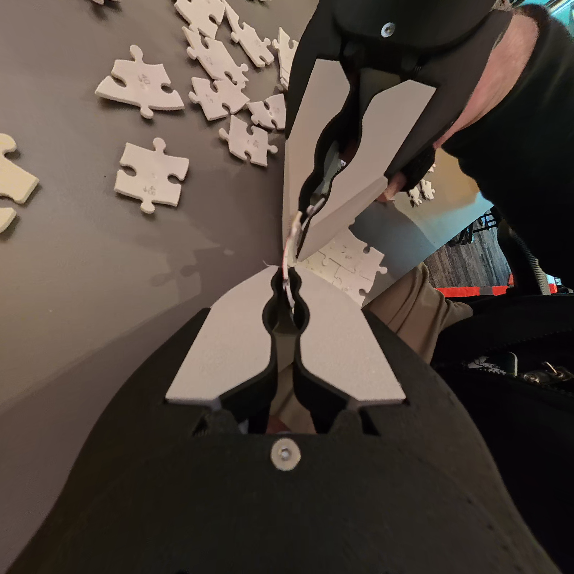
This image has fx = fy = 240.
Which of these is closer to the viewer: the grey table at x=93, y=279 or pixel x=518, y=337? grey table at x=93, y=279
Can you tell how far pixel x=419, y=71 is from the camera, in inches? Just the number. 4.3
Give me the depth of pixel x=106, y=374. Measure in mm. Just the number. 96
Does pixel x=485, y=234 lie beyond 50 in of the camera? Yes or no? yes
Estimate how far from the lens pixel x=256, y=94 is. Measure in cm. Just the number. 17.3
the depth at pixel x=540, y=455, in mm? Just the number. 162
